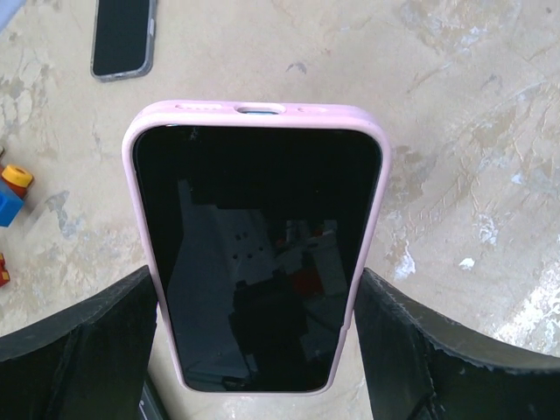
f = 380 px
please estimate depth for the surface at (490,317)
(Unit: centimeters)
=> 28 centimeters
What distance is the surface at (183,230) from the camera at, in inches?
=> 5 inches
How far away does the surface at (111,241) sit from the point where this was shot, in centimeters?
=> 38 centimeters
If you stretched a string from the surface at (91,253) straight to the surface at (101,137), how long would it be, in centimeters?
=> 13 centimeters
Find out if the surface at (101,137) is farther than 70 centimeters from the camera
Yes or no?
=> no
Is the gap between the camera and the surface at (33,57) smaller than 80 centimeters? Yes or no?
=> yes
